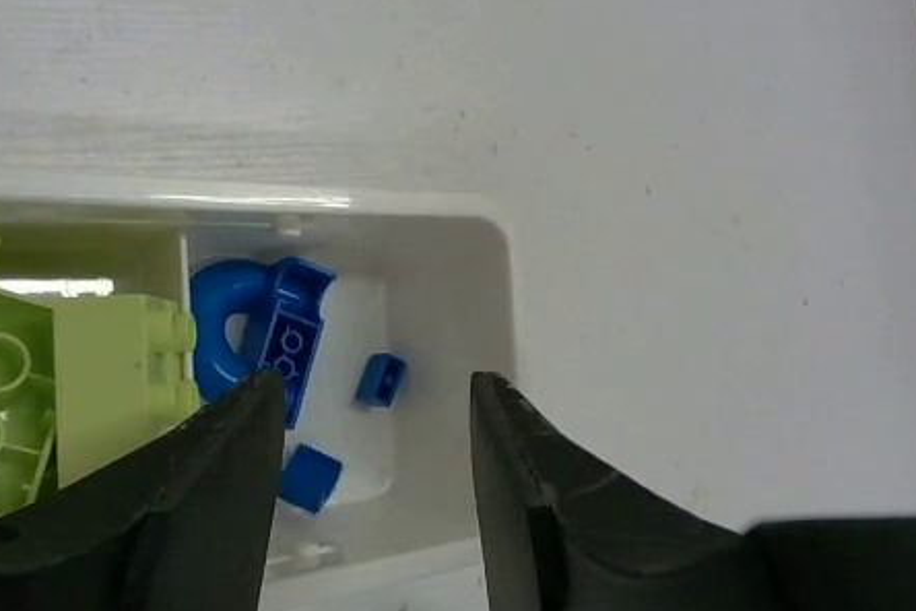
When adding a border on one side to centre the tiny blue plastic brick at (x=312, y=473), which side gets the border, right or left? Left
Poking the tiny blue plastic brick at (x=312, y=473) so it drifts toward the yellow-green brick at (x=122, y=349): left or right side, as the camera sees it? Right
